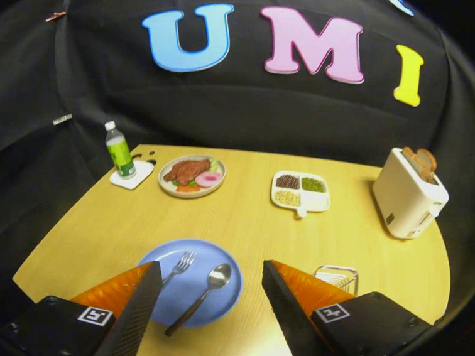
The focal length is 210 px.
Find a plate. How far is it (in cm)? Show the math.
Position in the image: (168, 186)
Endpoints: (158, 181), (226, 171)
Apparent size = √((226 - 158)² + (181 - 171)²) = 69 px
True size ≈ 20.9 cm
Depth = focal length × true size / apparent size = 210 × 20.9 / 69 = 63.6 cm
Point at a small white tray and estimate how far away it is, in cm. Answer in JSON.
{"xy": [316, 200], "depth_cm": 48.6}
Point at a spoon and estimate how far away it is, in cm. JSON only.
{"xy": [218, 279], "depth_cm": 33.8}
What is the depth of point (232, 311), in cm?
29.2
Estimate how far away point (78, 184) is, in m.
0.945
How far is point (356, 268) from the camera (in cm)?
32.0
